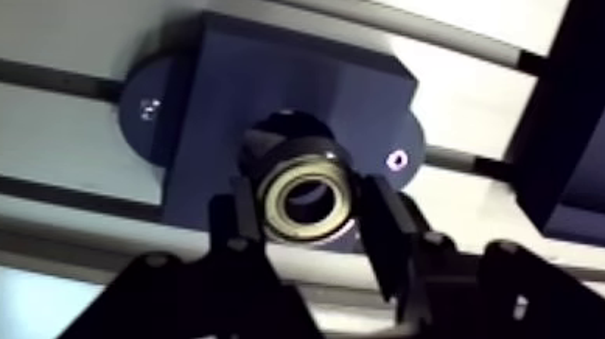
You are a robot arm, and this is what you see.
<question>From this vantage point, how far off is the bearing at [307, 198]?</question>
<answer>Close to 183 millimetres.</answer>
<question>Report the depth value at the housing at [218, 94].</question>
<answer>It's 190 millimetres away.</answer>
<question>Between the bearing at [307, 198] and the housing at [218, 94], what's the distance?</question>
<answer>approx 44 millimetres</answer>
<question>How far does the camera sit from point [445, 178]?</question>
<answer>I'd say 254 millimetres.</answer>
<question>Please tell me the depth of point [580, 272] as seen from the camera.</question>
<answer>About 309 millimetres from the camera.</answer>
